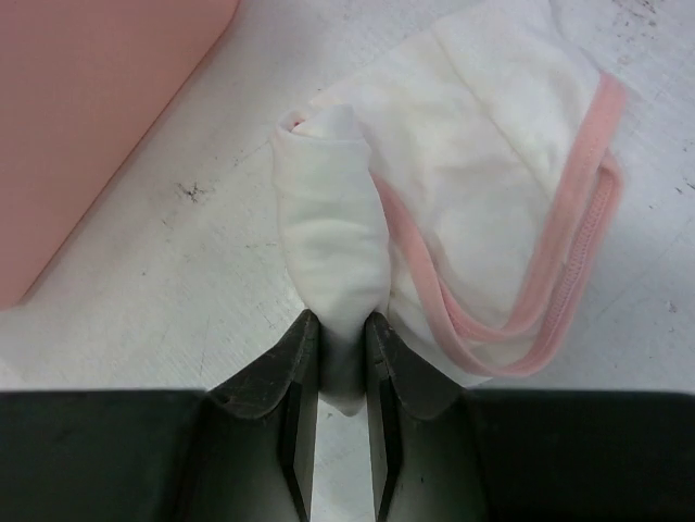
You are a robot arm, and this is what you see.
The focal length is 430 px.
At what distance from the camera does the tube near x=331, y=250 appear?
13.2cm
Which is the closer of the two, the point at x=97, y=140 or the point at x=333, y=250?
The point at x=333, y=250
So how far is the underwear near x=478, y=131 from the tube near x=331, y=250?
6.0cm
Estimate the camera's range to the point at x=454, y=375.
13.8cm
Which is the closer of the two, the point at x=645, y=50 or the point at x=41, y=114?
The point at x=645, y=50
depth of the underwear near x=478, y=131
13.5cm
